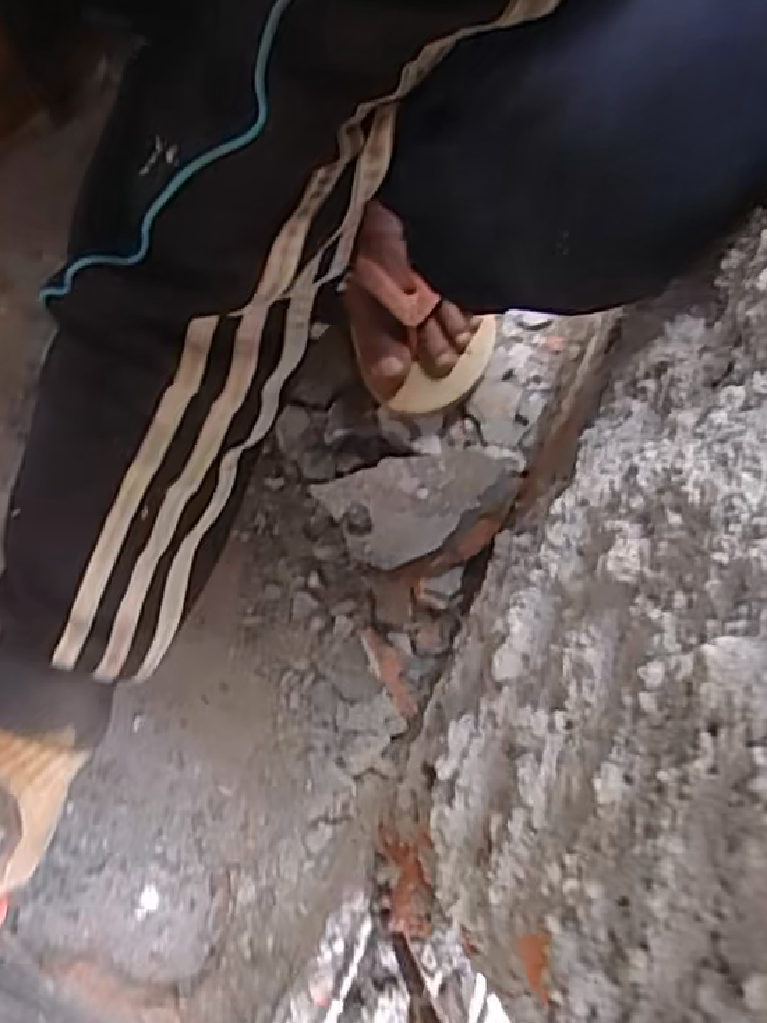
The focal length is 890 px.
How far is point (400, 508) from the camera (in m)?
0.562
